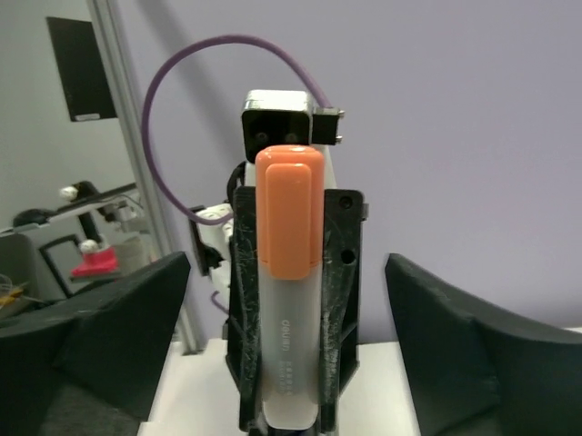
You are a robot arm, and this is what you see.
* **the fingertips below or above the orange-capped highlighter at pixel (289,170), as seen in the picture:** below
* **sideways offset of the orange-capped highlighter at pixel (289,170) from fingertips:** right: 0.1 inches
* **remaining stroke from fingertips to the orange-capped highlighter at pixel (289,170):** 0.2 inches
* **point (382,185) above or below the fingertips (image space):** above
